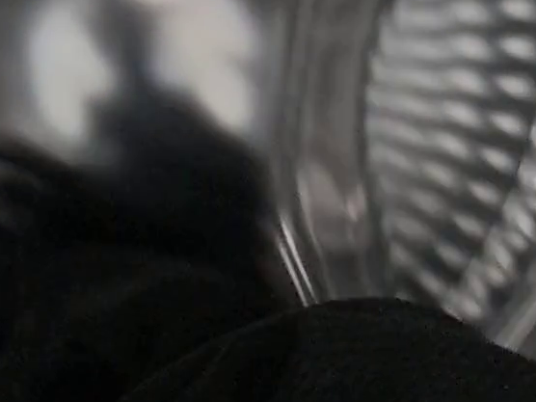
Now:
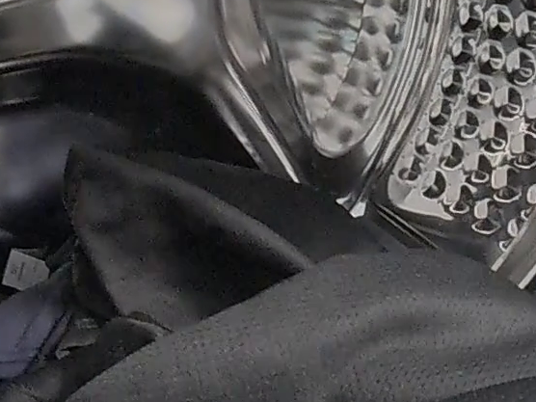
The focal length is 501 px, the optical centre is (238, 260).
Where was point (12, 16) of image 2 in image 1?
out of view
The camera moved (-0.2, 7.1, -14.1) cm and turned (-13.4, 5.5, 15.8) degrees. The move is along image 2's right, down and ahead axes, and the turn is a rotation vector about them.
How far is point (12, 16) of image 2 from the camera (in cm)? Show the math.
Same point in image 1: out of view, so can't triangulate
Depth by eye ≈ 24.0 cm
